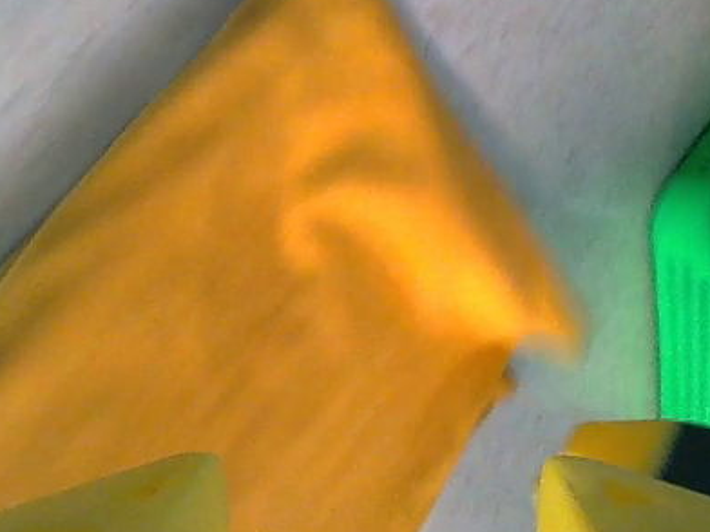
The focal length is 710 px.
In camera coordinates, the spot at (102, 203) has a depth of 0.164 m.
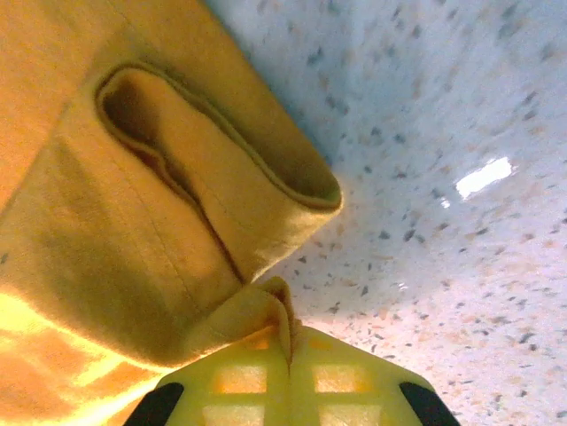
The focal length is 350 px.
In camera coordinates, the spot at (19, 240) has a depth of 0.089 m.
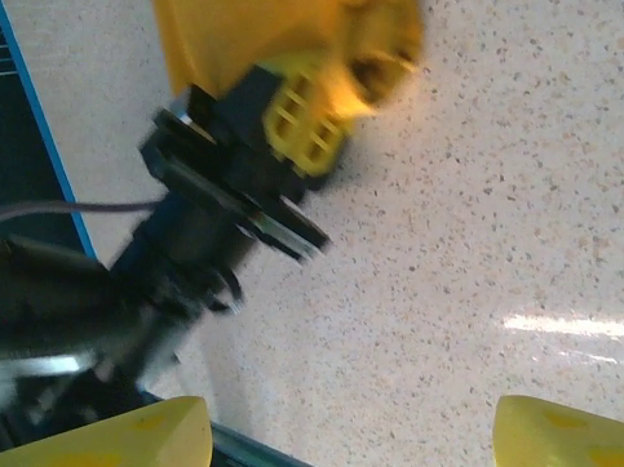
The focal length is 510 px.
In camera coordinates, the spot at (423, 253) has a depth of 0.278 m.
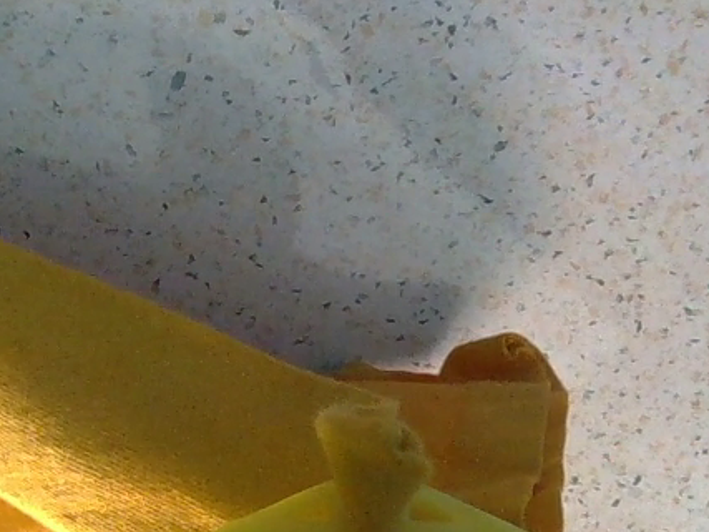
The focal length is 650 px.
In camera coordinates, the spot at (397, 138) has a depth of 0.190 m.
